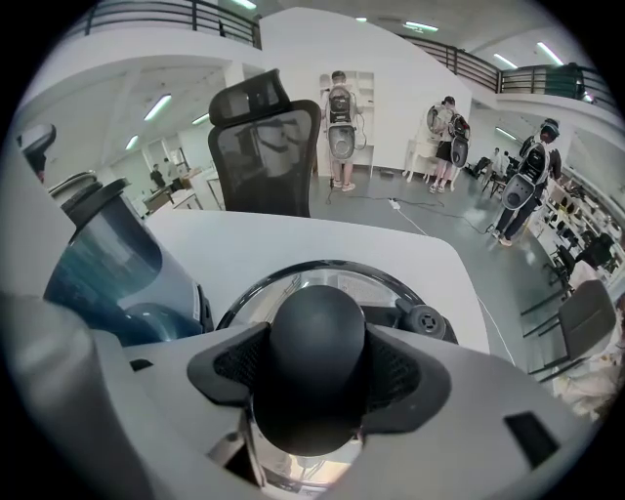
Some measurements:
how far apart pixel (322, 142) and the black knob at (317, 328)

298.0 centimeters

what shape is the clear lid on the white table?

round

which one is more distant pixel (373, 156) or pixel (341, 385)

Pixel (373, 156)

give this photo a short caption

fisheye view of a busy robotics workspace

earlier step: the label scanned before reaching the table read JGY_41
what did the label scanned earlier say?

the label scanned earlier read JGY_41.

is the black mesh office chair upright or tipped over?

upright

